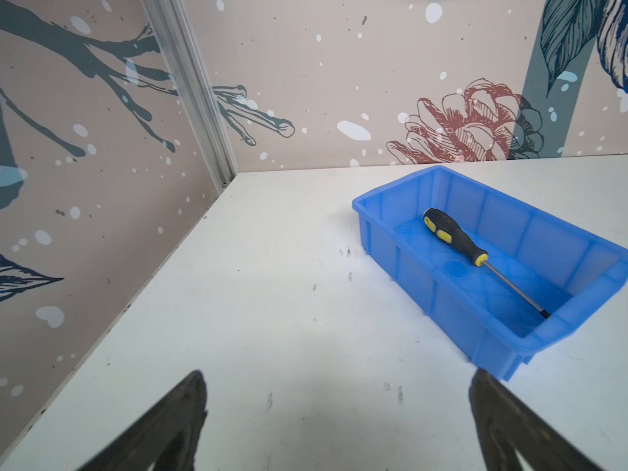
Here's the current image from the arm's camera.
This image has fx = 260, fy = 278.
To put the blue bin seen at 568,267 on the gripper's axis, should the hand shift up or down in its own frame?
down

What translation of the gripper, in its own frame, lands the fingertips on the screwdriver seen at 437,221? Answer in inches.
right by 4.6 inches, then down by 1.5 inches, then forward by 8.2 inches

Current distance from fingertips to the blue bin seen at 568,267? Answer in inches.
about 9.6 inches

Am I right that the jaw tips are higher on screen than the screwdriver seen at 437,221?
no

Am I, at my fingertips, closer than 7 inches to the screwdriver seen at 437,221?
no

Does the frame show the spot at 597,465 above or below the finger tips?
below

